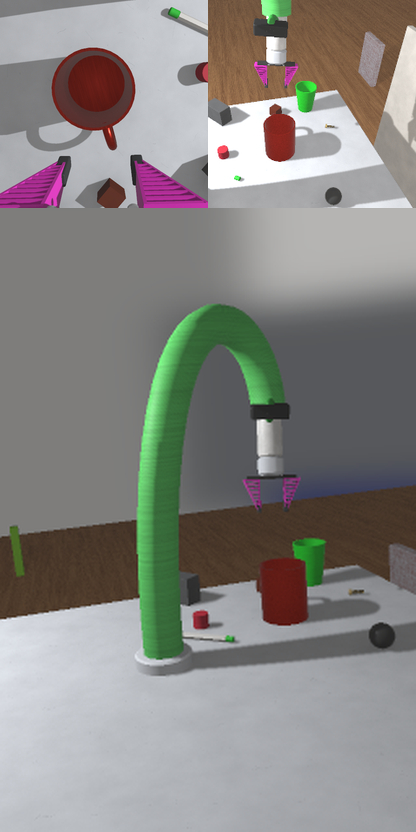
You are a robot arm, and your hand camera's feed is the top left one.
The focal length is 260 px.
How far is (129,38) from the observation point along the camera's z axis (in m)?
0.35

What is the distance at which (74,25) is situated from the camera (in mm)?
344

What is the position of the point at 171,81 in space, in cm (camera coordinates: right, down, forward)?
(9.5, -3.1, 35.5)

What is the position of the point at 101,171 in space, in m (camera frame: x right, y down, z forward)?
(-0.003, 0.099, 0.373)

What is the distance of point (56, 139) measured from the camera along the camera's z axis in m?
0.37

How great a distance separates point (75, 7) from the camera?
341mm

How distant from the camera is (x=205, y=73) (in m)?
0.33

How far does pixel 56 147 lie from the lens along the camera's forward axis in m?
0.37

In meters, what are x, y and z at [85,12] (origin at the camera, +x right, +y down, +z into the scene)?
(-0.025, -0.121, 0.342)

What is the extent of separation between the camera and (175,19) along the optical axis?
34.3 centimetres

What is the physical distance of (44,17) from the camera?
34.3 centimetres

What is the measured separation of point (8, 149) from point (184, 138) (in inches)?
9.87

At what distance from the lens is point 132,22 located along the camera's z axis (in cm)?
34.4

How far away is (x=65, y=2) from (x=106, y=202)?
0.27 metres
